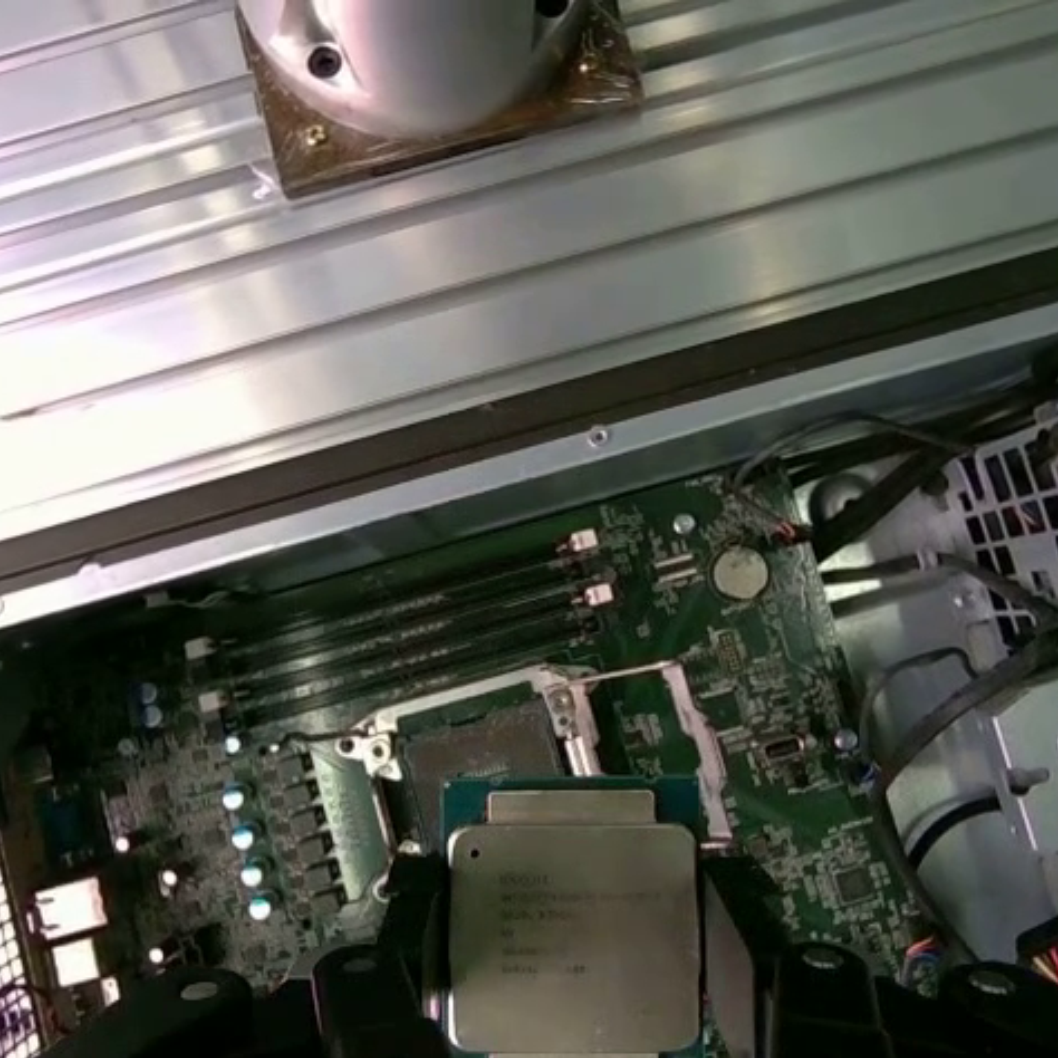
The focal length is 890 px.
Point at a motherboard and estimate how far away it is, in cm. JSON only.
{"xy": [284, 735], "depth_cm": 33.4}
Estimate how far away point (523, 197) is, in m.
0.37
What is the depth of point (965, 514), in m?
0.34
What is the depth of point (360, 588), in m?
0.34
